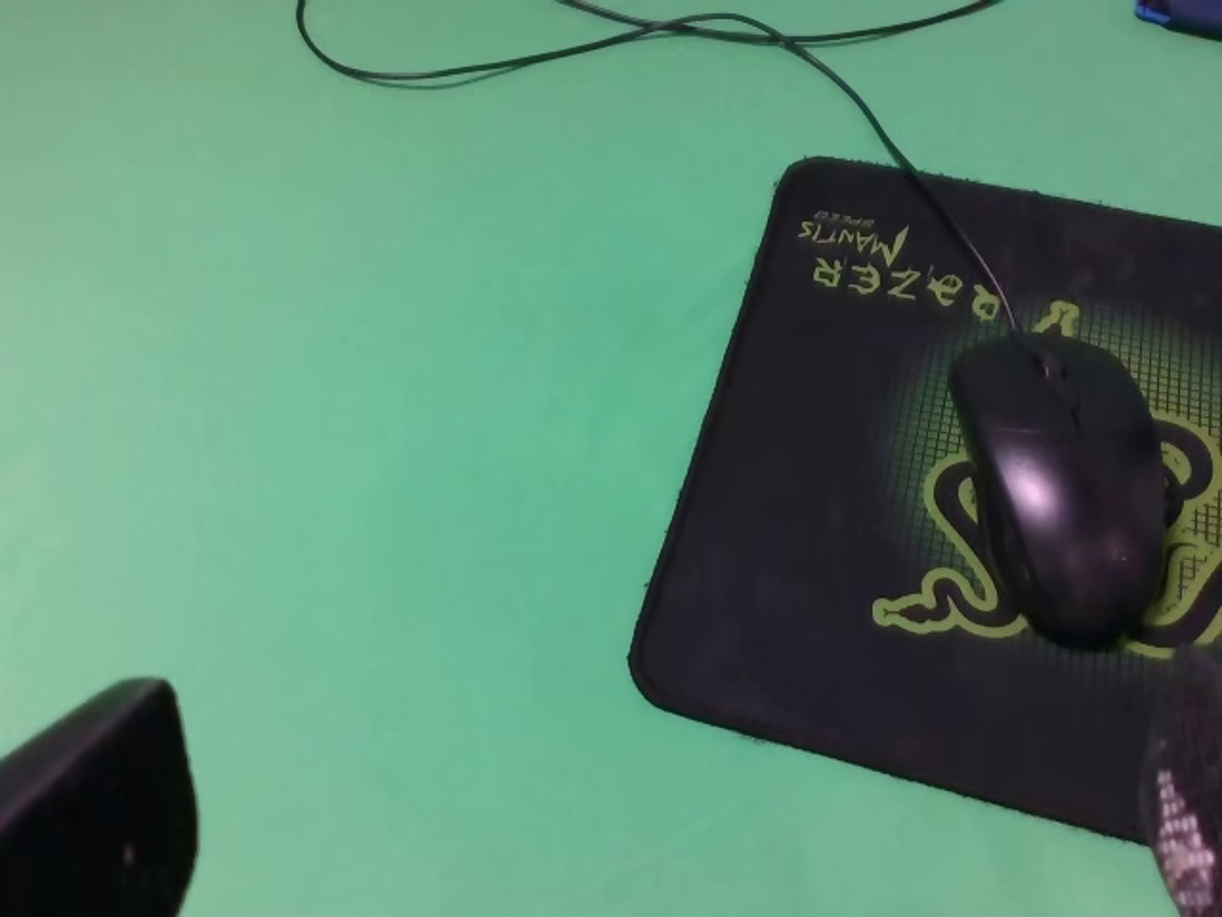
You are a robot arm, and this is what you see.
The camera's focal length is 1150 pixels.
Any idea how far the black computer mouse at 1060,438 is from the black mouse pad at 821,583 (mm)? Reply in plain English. From the black computer mouse at 1060,438 to the black mouse pad at 821,583 it is 88 mm.
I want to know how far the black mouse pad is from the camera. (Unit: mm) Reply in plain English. The depth at the black mouse pad is 381 mm.
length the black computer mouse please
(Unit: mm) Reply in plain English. The longest measurement of the black computer mouse is around 108 mm.
